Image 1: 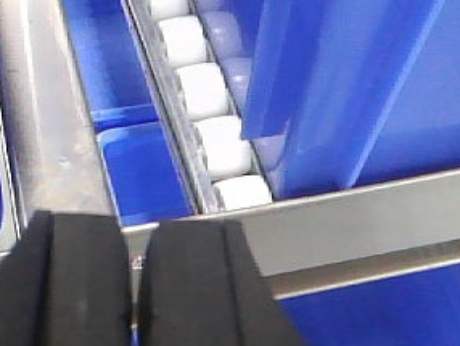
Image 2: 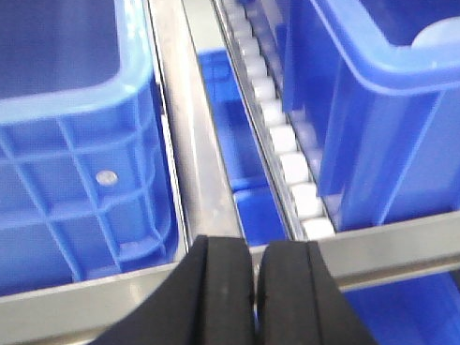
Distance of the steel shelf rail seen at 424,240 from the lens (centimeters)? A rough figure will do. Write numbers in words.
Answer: Thirty-four centimetres
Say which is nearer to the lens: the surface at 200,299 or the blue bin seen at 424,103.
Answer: The surface at 200,299
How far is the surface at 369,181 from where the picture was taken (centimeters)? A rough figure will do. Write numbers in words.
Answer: Thirty centimetres
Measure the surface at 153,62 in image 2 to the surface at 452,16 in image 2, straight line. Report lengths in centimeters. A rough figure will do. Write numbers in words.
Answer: Forty-five centimetres
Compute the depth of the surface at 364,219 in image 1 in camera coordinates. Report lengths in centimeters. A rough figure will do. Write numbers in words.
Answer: Thirty-five centimetres
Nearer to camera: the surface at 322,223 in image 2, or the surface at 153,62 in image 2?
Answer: The surface at 153,62 in image 2
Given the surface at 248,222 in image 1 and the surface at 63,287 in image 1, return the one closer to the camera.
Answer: The surface at 63,287 in image 1
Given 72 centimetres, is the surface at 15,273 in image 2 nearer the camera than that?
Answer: Yes
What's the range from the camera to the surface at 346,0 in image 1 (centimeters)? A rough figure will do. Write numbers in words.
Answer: Twenty-six centimetres
